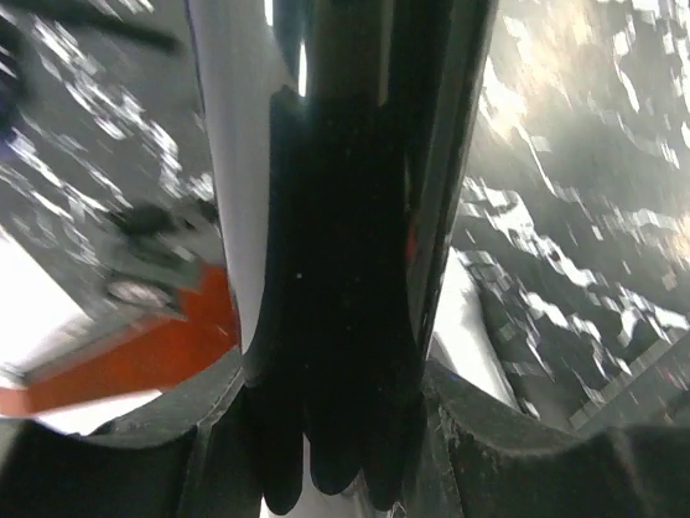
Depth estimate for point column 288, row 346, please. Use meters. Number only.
0.087
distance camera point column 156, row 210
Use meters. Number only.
0.294
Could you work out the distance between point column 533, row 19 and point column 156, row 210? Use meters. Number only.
0.275
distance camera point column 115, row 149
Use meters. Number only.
0.508
